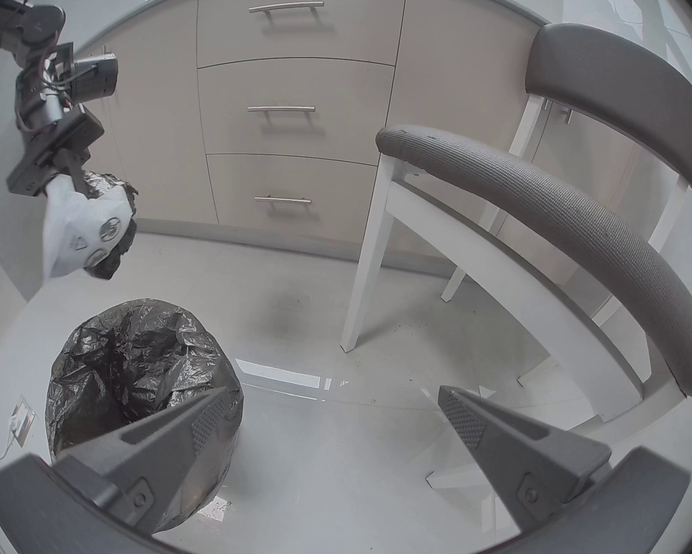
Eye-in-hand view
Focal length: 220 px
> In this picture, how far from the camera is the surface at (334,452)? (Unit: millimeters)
338
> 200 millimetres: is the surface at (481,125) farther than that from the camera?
Yes.
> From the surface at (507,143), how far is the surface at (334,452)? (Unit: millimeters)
749
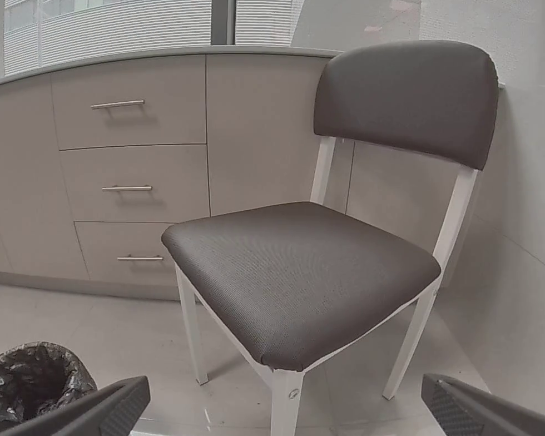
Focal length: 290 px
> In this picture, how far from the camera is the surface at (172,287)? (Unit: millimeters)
967
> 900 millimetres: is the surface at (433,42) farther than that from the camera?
No.
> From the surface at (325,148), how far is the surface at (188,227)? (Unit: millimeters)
370
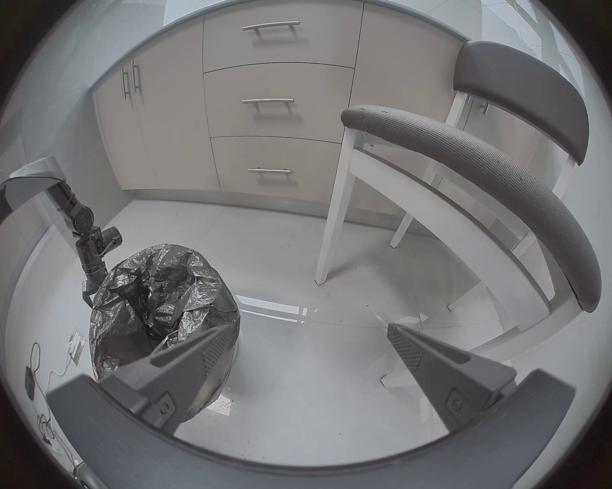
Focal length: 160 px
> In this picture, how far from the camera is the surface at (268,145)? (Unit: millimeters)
481
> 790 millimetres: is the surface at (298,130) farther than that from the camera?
No.
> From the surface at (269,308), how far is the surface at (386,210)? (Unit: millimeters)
542
